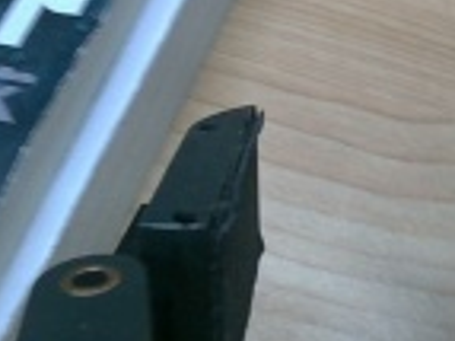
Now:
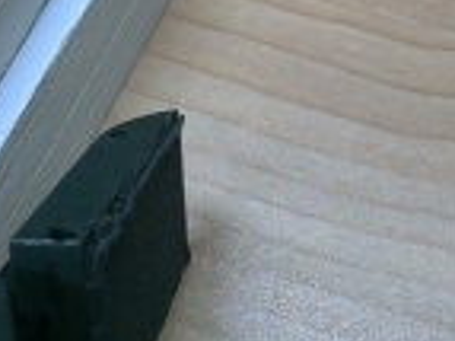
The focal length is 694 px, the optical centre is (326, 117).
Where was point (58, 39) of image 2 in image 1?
[108, 129]
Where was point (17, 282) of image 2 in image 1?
on the gripper
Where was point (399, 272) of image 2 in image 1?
[388, 311]
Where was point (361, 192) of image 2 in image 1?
[355, 246]
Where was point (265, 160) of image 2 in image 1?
[276, 221]
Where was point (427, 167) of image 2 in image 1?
[410, 223]
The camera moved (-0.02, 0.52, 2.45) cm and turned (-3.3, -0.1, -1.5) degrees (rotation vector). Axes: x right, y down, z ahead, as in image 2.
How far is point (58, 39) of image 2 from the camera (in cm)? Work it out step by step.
Same point in image 1: (108, 129)
Lens distortion: small
With the camera's turn undone = (108, 129) rotated by (3.3, 0.1, 1.5) degrees = (109, 83)
Parallax in x = 109 - 58 = 51 px
Pixels from centre = 109 - 326 = -217 px
Depth = (focal length * move right - pixels from centre * move ahead) / parallax = (694 * (-0.02) - (-217) * 2.45) / 51 = (-13.88 - (-531.65)) / 51 = 517.77 / 51 = 10.2 cm
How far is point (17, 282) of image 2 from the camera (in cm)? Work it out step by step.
Same point in image 1: it moves with the camera, so can't triangulate
Depth ~ 6.4 cm
